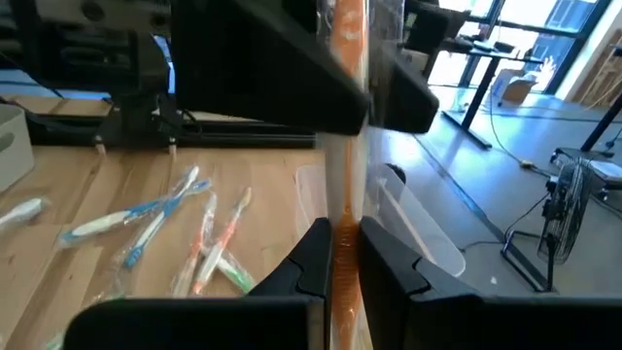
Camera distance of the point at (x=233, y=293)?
about 33.4 cm
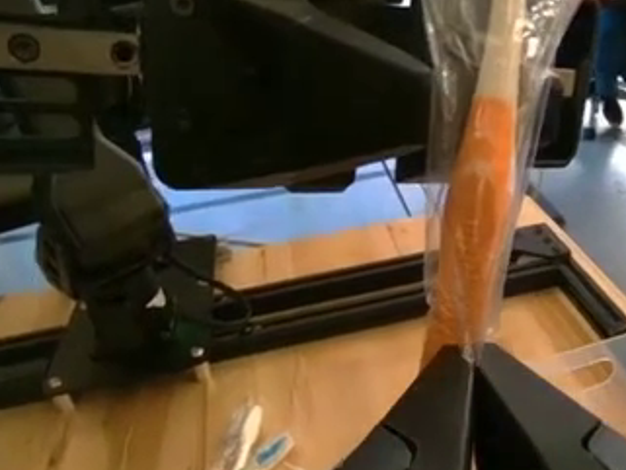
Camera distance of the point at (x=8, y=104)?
about 16.3 cm
